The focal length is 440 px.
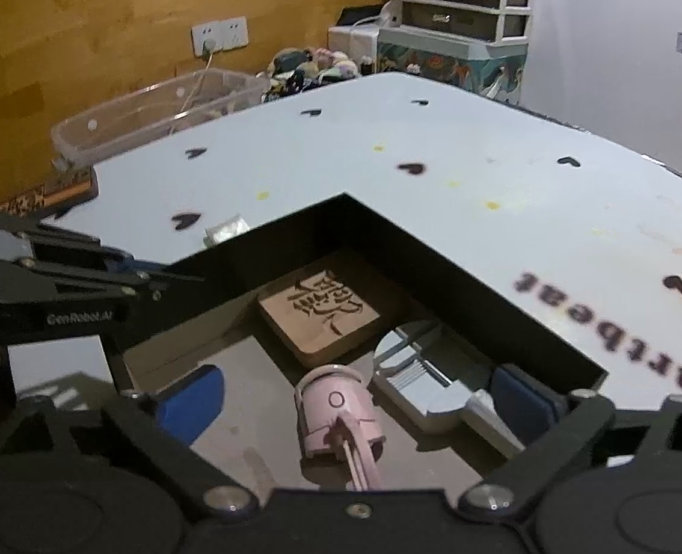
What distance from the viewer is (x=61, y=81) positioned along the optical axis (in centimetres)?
86.0

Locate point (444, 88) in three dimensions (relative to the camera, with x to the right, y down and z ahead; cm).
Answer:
(16.8, -31.1, 67.9)

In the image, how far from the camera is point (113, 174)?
0.49 m

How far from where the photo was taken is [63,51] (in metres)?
0.82

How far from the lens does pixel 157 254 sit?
36.3 cm

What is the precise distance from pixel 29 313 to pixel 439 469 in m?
0.20

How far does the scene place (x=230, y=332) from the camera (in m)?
0.29

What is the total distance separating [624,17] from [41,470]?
4.317 ft

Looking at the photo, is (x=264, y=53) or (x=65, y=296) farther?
(x=264, y=53)

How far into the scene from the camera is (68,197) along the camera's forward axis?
1.415ft

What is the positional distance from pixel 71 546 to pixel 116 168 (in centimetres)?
55.3

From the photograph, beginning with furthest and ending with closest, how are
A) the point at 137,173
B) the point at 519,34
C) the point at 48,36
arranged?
1. the point at 519,34
2. the point at 48,36
3. the point at 137,173

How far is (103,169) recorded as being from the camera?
507 mm

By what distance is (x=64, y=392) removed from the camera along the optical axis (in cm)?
25.3

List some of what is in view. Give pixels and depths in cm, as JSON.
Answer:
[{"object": "black box", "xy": [433, 274], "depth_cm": 24.6}]

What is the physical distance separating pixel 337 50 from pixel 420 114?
2.838 feet

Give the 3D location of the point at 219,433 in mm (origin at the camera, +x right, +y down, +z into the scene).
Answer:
(-68, 87, 231)

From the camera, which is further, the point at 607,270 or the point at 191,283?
the point at 607,270
